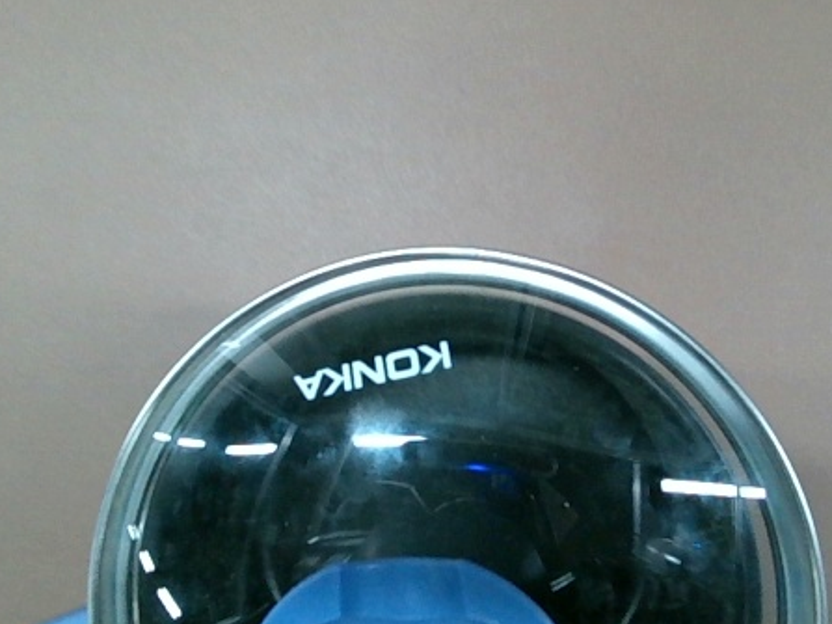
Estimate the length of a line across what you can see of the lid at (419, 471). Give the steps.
True size ≈ 16.3 cm
Edges: (121, 452), (801, 496)
Apparent size = sqrt((801 - 121)^2 + (496 - 452)^2) = 681 px
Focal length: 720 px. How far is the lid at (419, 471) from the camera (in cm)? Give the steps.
Depth = focal length * true size / apparent size = 720 * 16.3 / 681 = 17.2 cm
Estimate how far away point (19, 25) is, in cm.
26.6
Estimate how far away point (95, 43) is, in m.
0.266
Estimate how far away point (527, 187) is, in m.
0.266
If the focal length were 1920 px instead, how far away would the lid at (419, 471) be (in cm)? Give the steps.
Depth = focal length * true size / apparent size = 1920 * 16.3 / 681 = 46.0 cm
